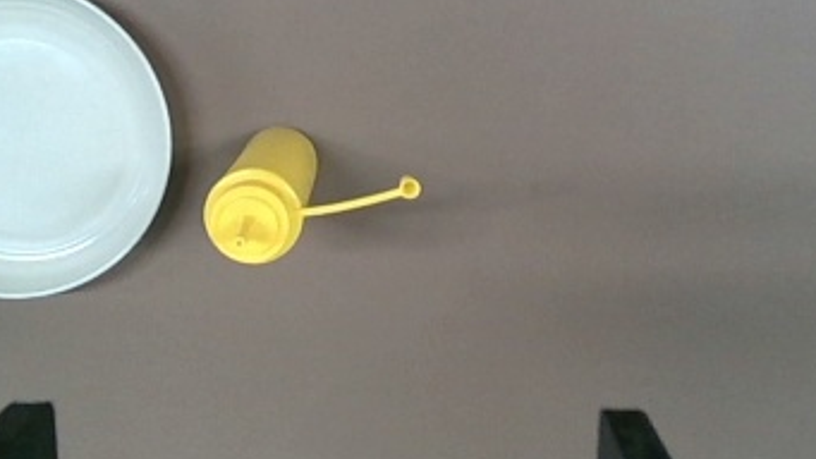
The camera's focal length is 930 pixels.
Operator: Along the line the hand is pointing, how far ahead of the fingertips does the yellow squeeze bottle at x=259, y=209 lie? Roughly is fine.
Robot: 27 centimeters
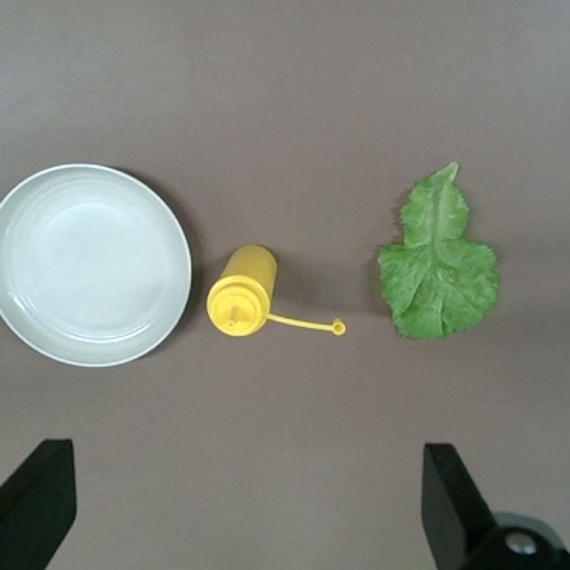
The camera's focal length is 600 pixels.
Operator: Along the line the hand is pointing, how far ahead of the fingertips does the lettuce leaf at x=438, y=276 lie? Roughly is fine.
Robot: 41 centimeters
